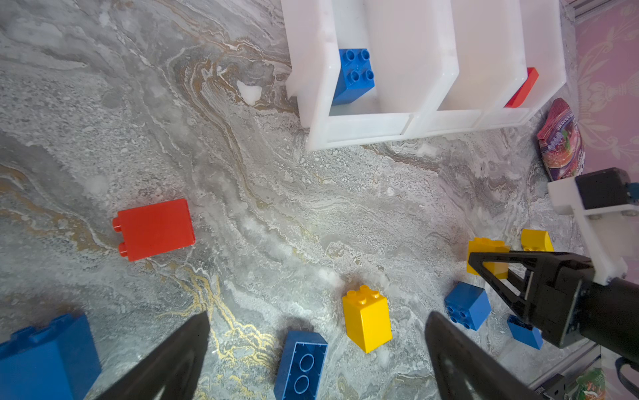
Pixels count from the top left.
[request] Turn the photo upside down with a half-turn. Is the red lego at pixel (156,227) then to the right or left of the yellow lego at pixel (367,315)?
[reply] Right.
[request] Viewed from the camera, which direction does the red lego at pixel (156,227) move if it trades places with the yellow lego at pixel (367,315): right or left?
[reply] Right.
